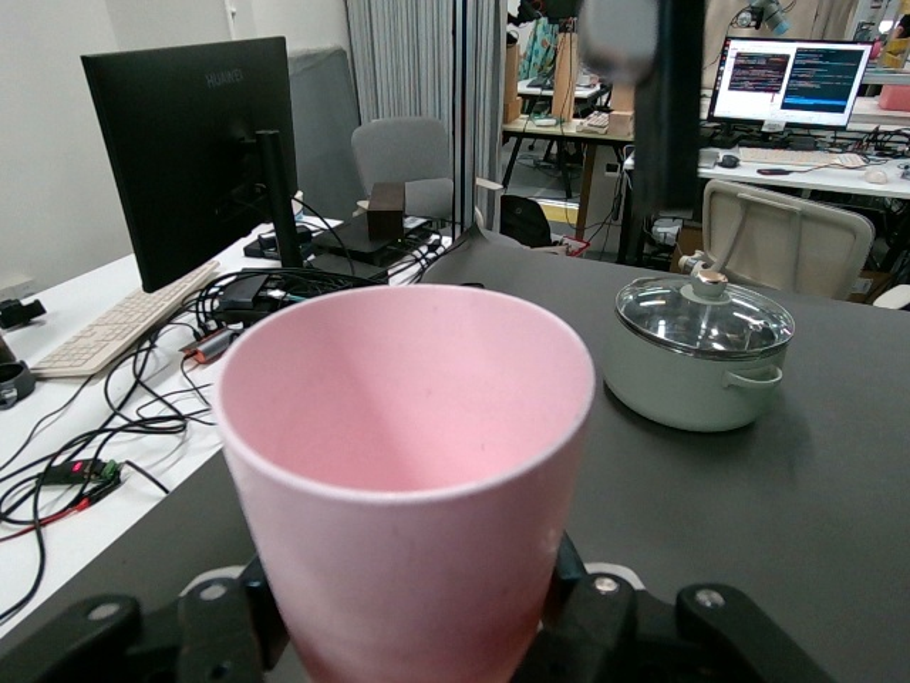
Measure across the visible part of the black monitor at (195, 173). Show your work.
Physical span ≈ 32.1 cm
Opposite edges: (183, 47), (205, 261)
Span in pixels = sqrt((205 - 183)^2 + (261 - 47)^2) = 215 px
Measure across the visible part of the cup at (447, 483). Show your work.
Physical span ≈ 5.6 cm
Opposite edges: (236, 483), (573, 483)
Span in pixels = 573 - 236 = 337 px
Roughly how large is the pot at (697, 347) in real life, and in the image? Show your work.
Physical span ≈ 22.0 cm
Opposite edges: (677, 427), (716, 271)
Span in pixels = sqrt((716 - 677)^2 + (427 - 271)^2) = 161 px
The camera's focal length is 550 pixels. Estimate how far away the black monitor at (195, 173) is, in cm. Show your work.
Distance = focal length * physical span / span in pixels = 550 * 32.1 / 215 = 82.1 cm
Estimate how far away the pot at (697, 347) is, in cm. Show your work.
Distance = focal length * physical span / span in pixels = 550 * 22.0 / 161 = 75.2 cm
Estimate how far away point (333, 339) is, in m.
0.13
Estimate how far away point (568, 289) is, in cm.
115.8
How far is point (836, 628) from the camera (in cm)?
52.8
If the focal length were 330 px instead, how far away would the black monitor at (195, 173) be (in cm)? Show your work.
Distance = focal length * physical span / span in pixels = 330 * 32.1 / 215 = 49.3 cm
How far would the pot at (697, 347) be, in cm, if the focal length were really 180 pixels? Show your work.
Distance = focal length * physical span / span in pixels = 180 * 22.0 / 161 = 24.6 cm
